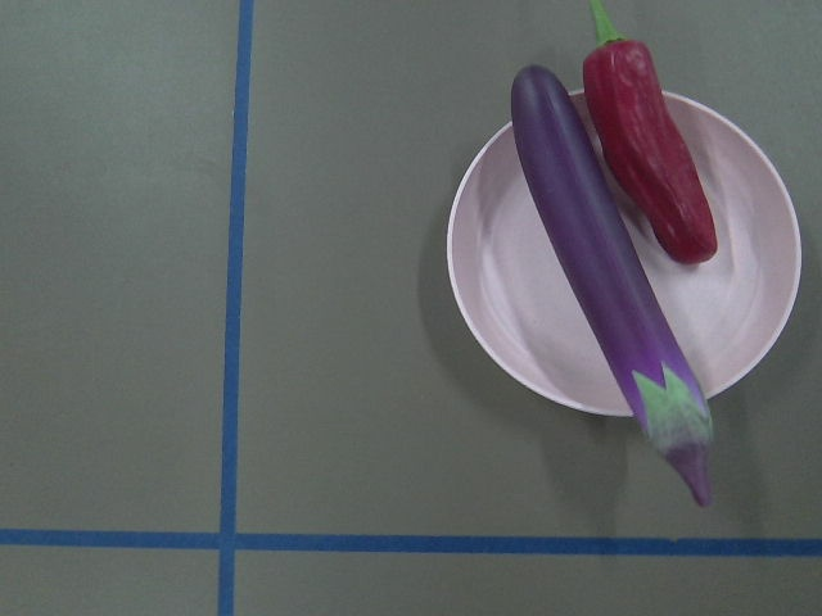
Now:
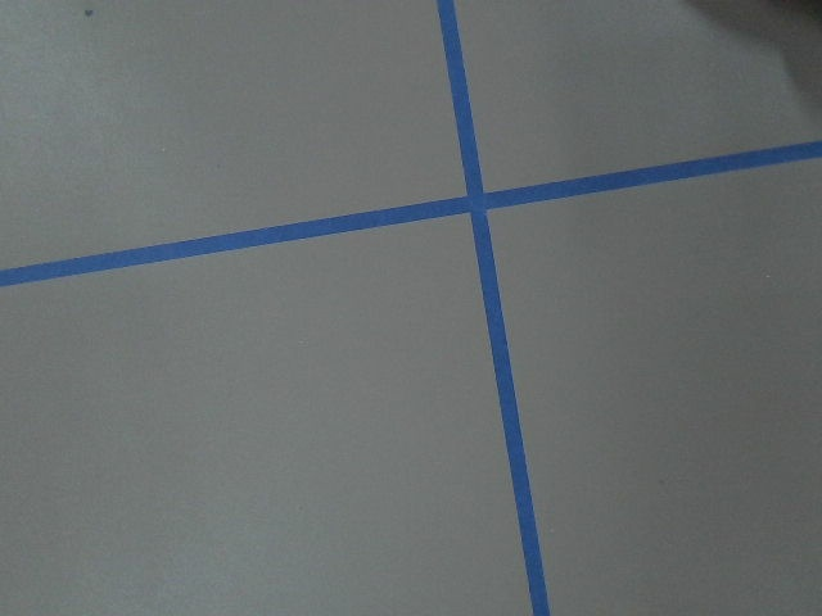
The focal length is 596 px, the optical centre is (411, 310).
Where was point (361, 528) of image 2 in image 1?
out of view
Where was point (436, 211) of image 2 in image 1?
[191, 541]
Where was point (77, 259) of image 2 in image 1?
out of view
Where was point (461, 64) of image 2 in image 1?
[239, 405]
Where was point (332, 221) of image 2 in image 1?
[98, 533]
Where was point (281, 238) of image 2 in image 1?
[53, 541]
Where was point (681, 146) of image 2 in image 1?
[429, 519]
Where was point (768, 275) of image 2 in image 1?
out of view
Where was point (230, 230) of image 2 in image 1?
[12, 525]
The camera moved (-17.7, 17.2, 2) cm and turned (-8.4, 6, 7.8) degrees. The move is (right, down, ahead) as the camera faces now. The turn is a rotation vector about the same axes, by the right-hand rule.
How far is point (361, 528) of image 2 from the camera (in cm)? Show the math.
Same point in image 1: out of view, so can't triangulate
Depth ~ 36.4 cm
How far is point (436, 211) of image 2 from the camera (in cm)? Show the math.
Same point in image 1: (191, 541)
Lens distortion: small
Without the rotation = (191, 541) rotated by (8.4, -6, -7.8) degrees = (158, 484)
Parallax in x = 158 - 436 = -278 px
Pixels from centre = 158 - 411 = -253 px
Depth = (focal length * move right - pixels from centre * move ahead) / parallax = (596 * (-17.7) - (-253) * 2) / (-278) = (-10549.2 - (-506)) / (-278) = -10043.2 / (-278) = 36.1 cm
